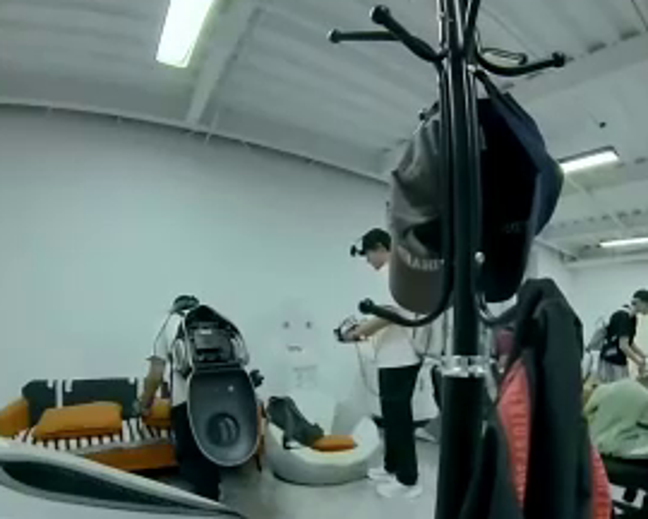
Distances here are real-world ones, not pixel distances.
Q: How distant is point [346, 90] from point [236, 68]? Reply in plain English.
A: My estimate is 0.86 m.
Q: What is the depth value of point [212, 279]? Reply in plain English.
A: Roughly 3.03 m.
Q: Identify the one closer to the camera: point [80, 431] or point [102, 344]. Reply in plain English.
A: Point [80, 431] sits closer.
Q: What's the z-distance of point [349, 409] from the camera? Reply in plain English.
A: I'd estimate 2.98 m.
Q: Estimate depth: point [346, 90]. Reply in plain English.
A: Maybe 2.91 m.
